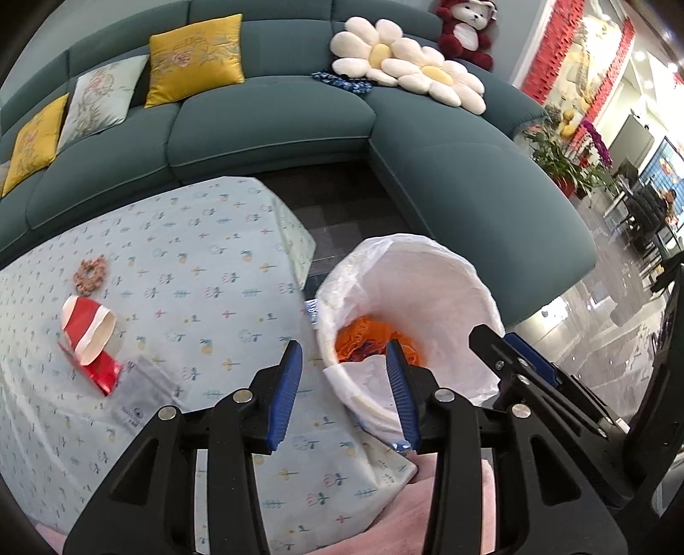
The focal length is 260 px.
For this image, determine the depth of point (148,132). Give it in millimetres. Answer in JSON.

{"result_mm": 607}

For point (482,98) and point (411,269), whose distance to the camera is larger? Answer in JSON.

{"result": "point (482,98)"}

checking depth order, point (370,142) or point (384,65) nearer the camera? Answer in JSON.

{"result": "point (370,142)"}

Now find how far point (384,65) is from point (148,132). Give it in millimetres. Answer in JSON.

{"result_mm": 1077}

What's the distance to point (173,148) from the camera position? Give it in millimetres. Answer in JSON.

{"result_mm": 620}

